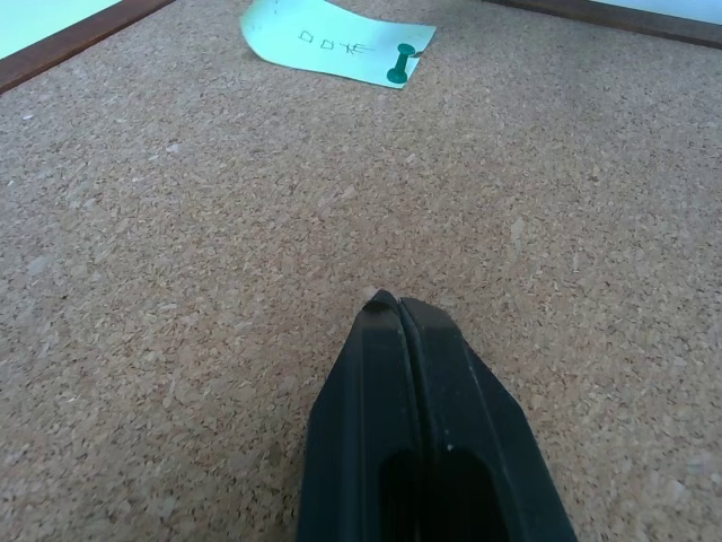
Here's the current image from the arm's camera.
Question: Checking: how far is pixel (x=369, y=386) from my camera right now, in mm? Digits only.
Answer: 66

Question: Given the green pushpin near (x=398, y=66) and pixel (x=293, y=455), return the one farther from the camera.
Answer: green pushpin near (x=398, y=66)

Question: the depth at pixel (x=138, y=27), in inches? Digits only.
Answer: 7.7

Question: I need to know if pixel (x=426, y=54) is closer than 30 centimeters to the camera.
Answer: yes

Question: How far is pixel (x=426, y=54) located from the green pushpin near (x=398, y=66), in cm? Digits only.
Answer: 1.6

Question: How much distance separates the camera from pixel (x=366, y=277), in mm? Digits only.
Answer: 114

